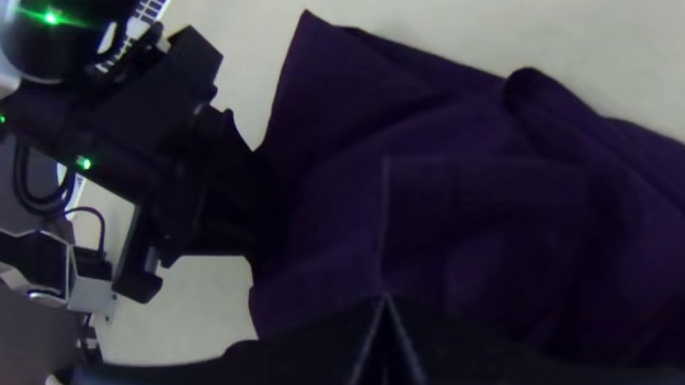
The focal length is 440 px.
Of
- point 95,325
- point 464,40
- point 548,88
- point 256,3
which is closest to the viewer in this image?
point 548,88

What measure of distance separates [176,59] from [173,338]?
0.28m

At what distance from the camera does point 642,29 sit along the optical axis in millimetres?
171

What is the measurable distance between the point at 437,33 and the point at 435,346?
0.765 feet

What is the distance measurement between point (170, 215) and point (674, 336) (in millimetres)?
244

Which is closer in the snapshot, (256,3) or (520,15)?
(520,15)

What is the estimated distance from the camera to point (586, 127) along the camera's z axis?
16.0cm

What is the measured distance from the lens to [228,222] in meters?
0.26

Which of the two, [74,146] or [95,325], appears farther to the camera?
[95,325]

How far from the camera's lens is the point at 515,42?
21.9 centimetres

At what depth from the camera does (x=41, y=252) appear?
1.402 ft

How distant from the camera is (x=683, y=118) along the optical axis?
152 millimetres

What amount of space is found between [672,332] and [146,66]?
267 mm

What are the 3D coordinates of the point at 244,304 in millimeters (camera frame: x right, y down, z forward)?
(-75, 84, 317)

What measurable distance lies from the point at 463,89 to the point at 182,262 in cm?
29.8

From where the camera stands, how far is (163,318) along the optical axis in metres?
0.40

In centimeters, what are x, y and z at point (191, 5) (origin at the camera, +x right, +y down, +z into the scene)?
(-21.6, -25.7, 54.4)

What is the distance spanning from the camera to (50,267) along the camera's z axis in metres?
0.44

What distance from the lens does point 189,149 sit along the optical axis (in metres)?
0.23

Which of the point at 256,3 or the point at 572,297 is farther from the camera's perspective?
the point at 256,3

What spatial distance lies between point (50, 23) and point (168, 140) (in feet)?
0.29

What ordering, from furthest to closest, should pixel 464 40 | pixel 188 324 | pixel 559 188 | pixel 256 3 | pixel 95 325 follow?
pixel 95 325
pixel 256 3
pixel 188 324
pixel 464 40
pixel 559 188

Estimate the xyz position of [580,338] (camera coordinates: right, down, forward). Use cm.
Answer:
(8.9, 5.6, 14.1)
